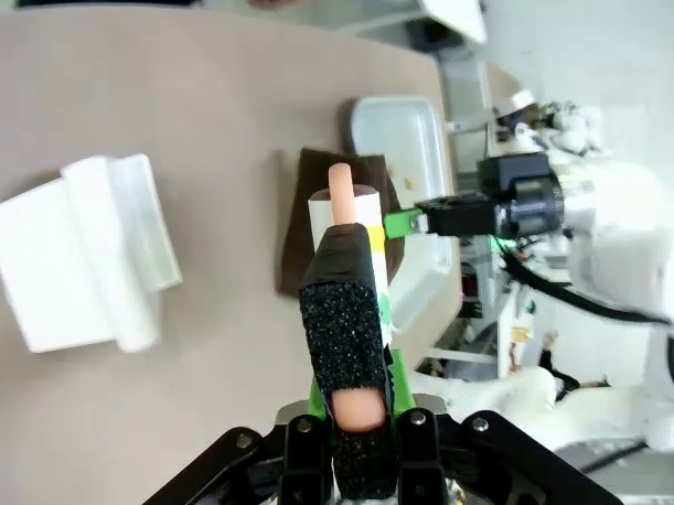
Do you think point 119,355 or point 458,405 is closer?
point 119,355

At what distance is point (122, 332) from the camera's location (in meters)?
0.197

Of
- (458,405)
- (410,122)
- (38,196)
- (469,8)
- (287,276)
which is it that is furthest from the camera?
(469,8)

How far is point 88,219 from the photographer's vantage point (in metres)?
0.180

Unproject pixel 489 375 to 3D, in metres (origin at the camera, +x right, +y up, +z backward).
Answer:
(0.976, -0.780, -2.339)

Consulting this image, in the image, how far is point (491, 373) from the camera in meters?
2.322

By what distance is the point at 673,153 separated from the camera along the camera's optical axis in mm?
2316

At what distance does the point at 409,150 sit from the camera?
71.1 cm

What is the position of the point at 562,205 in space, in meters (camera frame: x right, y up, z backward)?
(0.207, 0.046, -0.327)

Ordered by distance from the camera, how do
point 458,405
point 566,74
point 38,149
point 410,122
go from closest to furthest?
point 38,149
point 410,122
point 458,405
point 566,74

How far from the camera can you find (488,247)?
1987 mm

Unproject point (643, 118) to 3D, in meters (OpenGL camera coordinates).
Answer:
(2.432, 1.120, -2.397)

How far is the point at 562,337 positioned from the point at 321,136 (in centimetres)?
367.3

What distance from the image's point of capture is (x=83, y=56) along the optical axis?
0.785ft

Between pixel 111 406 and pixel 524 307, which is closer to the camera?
pixel 111 406

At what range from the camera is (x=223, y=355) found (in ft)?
1.202

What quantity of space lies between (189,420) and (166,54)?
332 mm

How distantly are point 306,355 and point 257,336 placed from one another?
3.53 inches

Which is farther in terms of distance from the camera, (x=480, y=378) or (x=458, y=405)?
(x=480, y=378)

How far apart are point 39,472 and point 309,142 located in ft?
1.447

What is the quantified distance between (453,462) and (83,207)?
0.659 ft

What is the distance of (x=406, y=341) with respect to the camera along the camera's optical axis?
710 millimetres

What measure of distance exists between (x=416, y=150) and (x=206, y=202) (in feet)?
1.614
